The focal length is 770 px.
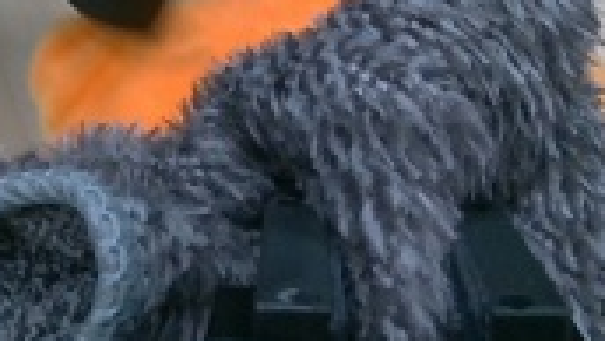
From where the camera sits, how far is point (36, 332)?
9.3cm

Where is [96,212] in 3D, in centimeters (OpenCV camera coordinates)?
(-2.3, 0.5, 8.7)

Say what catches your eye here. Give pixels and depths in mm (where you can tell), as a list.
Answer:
- plush ball [121,47]
- grey fuzzy sock [402,86]: 87 mm

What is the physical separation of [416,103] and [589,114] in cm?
2.7

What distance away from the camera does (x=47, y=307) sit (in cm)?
9.4

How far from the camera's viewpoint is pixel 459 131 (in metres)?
0.087

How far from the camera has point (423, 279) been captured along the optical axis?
0.080 meters

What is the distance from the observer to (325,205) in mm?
84

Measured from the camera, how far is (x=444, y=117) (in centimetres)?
8.6

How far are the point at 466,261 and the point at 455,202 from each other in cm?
1.0

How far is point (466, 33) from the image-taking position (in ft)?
0.298

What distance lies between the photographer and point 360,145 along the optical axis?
0.275ft

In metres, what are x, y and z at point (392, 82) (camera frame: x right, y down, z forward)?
(0.010, -0.010, 0.087)
